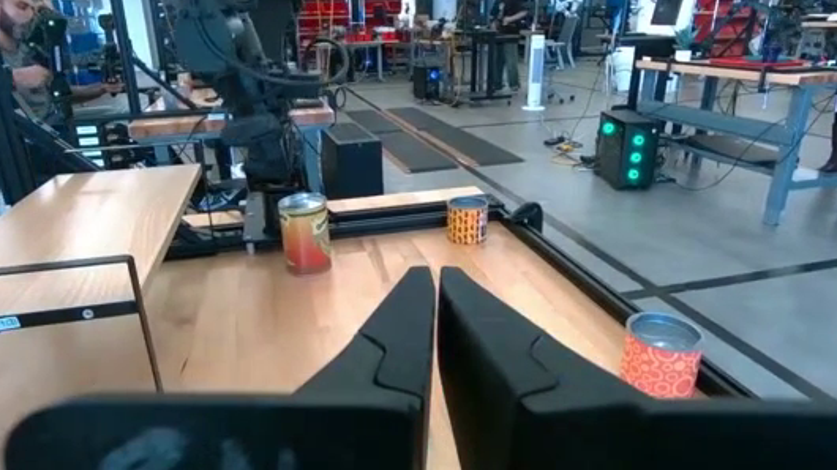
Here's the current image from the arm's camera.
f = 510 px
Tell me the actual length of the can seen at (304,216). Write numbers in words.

eleven centimetres

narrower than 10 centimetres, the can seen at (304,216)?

yes

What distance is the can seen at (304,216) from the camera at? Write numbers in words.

sixty-nine centimetres

